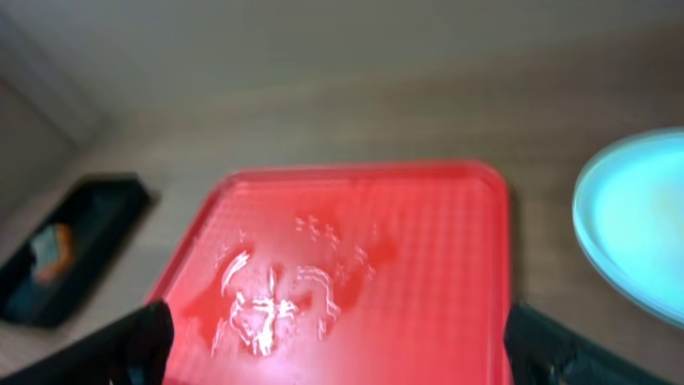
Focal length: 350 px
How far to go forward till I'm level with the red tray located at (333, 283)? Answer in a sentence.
The fingertips would come level with the red tray located at (333, 283) after a forward move of 223 millimetres.
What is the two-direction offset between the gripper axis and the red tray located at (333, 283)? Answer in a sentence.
The in-plane displacement from the gripper axis to the red tray located at (333, 283) amounts to 7 millimetres to the left and 172 millimetres down.
